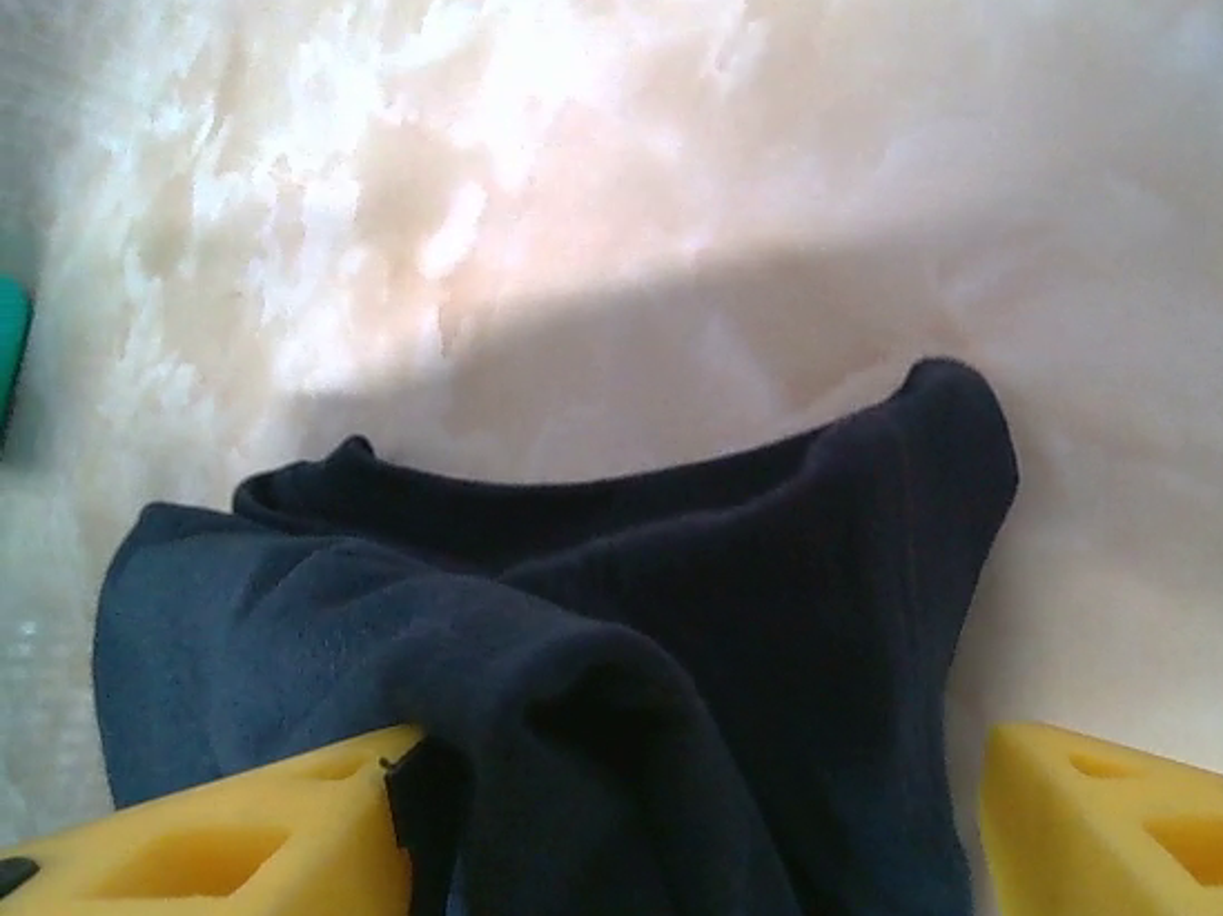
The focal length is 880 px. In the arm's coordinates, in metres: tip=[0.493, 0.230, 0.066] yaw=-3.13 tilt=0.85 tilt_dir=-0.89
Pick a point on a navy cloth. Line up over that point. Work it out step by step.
Navy cloth: at (745, 660)
Where the gripper would land: (862, 726)
Error right in the picture: about -0.016 m
Error up in the picture: about 0.008 m
Picture right, in the arm's axes = (cos(yaw), sin(yaw)) = (cos(-3.13), sin(-3.13)) = (-1.000, -0.012)
Picture up, in the arm's axes = (-sin(yaw), cos(yaw)) = (0.012, -1.000)
Move = error right * picture right + error up * picture up = -0.016 * (-1.000, -0.012) + 0.008 * (0.012, -1.000) = (0.016, -0.008) m
New position = tip + move = (0.493, 0.230) + (0.016, -0.008) = (0.509, 0.222) m
Length of the move = sqrt(0.016^2 + (-0.008)^2) = 0.018 m
Lined up before moving (within 0.02 m)? 0.018 < 0.02, so yes
